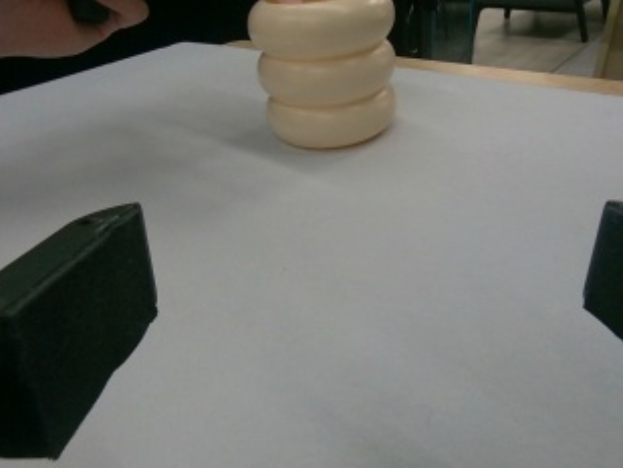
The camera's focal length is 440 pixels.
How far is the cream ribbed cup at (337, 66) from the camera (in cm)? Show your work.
Actual size ≈ 9.9 cm
Endpoints: (257, 66), (394, 66)
Size in pixels = 394 - 257 = 137 px
Depth = focal length * actual size / size in pixels = 440 * 9.9 / 137 = 31.8 cm
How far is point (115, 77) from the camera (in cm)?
56.0
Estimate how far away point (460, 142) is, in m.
0.32
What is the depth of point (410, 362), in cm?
16.8
